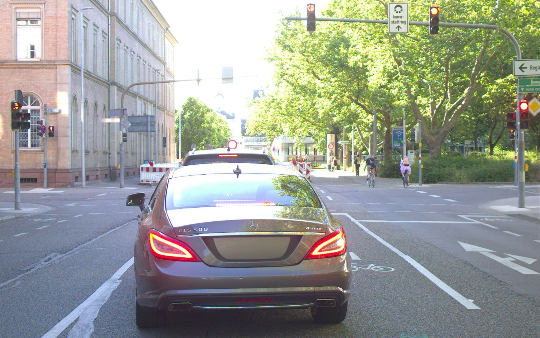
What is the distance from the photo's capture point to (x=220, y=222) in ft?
24.8

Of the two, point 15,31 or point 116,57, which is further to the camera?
point 116,57

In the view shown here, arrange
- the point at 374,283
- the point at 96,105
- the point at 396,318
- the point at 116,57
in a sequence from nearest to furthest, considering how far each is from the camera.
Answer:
the point at 396,318
the point at 374,283
the point at 96,105
the point at 116,57

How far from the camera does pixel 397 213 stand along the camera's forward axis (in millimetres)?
25646

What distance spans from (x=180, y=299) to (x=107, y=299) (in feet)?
10.6

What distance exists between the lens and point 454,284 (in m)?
11.6

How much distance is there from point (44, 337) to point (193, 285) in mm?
1663

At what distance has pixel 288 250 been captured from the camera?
25.1 feet

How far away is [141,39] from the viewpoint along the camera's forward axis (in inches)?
2628

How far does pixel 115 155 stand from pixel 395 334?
50642 mm

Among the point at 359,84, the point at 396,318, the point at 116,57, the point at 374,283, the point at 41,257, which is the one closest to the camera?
the point at 396,318

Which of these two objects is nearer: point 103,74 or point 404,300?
point 404,300

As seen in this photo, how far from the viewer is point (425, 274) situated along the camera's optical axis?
12.5 m

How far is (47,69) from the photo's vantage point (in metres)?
46.2

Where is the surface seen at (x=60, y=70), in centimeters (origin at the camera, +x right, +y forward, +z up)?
(-996, 4622, 453)

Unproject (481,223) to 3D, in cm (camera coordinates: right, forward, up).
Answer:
(499, 2257, -135)

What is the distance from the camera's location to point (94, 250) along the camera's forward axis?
52.3 feet

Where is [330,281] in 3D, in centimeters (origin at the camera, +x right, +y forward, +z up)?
(49, 763, -91)

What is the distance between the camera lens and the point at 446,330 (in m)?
8.53

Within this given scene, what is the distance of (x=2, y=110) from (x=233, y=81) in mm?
11609

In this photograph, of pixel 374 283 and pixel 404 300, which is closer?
pixel 404 300

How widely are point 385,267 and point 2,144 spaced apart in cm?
3611

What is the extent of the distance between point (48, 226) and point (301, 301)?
15.1 metres
